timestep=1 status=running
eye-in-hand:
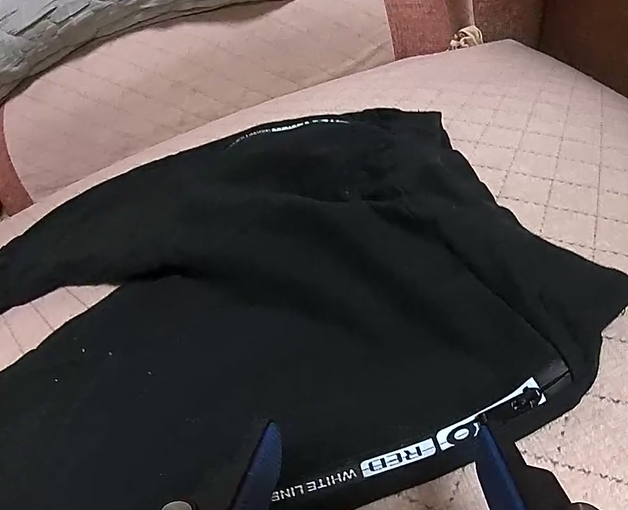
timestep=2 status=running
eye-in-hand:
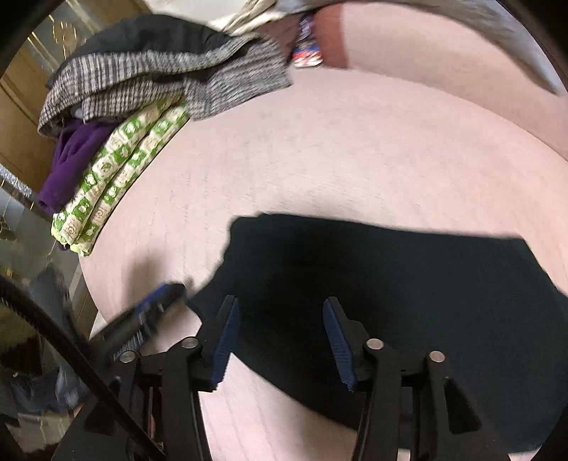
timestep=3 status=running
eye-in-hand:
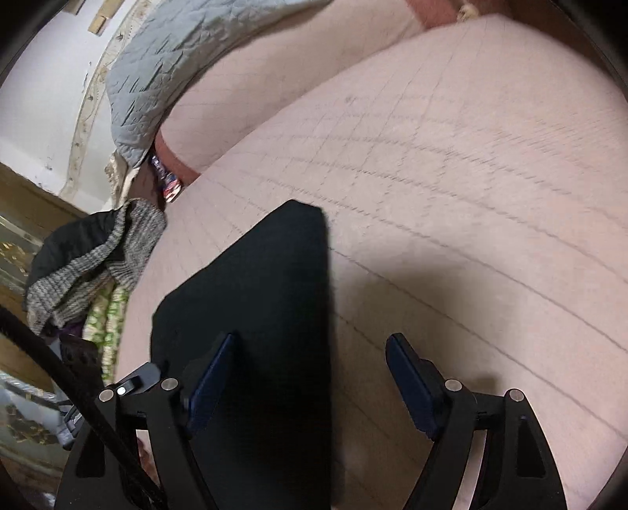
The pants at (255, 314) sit 13.7 centimeters from the camera.
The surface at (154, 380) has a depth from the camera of 14.6 centimeters.
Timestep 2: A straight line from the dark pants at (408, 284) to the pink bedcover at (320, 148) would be 19.0 centimeters long.
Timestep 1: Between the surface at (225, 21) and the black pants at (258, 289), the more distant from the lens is the surface at (225, 21).
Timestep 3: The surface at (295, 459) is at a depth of 10.1 centimeters.
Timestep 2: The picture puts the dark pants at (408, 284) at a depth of 15.3 centimeters.
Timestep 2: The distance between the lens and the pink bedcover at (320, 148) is 25.3 centimeters.
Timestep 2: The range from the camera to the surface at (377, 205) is 19.9 centimeters.
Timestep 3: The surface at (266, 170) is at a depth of 28.0 centimeters.
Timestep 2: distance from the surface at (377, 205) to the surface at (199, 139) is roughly 33.2 centimeters
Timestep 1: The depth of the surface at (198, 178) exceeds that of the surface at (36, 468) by 17.1 centimeters.
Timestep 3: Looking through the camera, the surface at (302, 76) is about 34.4 centimeters away.
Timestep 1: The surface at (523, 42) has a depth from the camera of 58.4 centimeters.
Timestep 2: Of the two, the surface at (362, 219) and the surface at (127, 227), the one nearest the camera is the surface at (362, 219).
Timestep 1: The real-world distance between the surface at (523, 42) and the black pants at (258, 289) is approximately 61.8 centimeters.
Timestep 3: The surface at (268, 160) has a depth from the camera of 29.0 centimeters.
